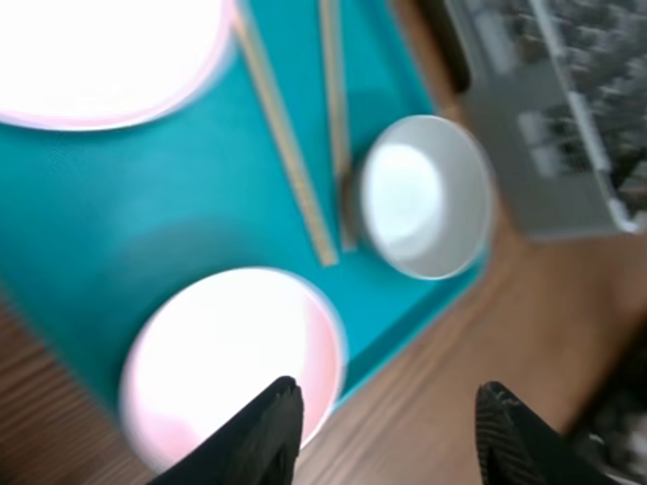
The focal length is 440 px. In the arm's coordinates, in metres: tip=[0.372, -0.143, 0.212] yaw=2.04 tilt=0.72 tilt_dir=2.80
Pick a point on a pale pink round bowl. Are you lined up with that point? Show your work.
Pale pink round bowl: pixel (244, 330)
Going straight down, the gripper lands at: (213, 304)
Error right in the picture ~ 0.025 m
Error up in the picture ~ -0.022 m
Picture right, in the arm's axes = (cos(yaw), sin(yaw)) = (cos(2.04), sin(2.04)) = (-0.452, 0.892)
Picture up, in the arm's axes = (-sin(yaw), cos(yaw)) = (-0.892, -0.452)
Move = error right * picture right + error up * picture up = 0.025 * (-0.452, 0.892) + (-0.022) * (-0.892, -0.452) = (0.008, 0.032) m
New position = tip + move = (0.372, -0.143) + (0.008, 0.032) = (0.380, -0.111) m
Length of the move = sqrt(0.008**2 + 0.032**2) = 0.033 m
Lined up (within 0.02 m)? 0.033 >= 0.02, so no
